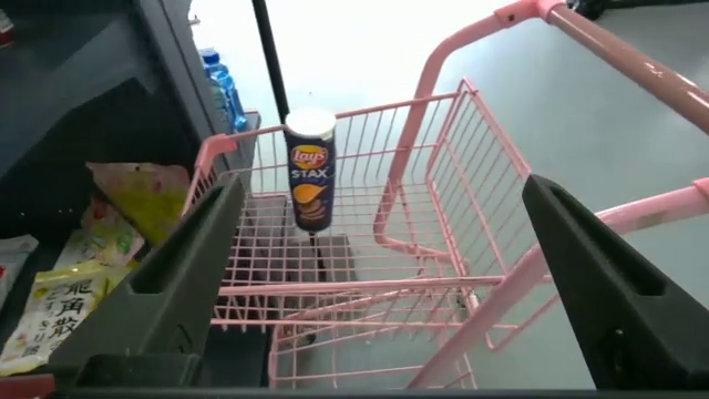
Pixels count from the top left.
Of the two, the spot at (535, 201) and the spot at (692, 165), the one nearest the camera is the spot at (535, 201).
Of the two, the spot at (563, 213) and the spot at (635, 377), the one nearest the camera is the spot at (635, 377).
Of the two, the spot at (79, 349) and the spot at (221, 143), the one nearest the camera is the spot at (79, 349).
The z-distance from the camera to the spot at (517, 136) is 173.4 cm.
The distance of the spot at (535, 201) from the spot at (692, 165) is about 202.9 cm.
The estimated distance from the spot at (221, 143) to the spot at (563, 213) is 57.0 cm.
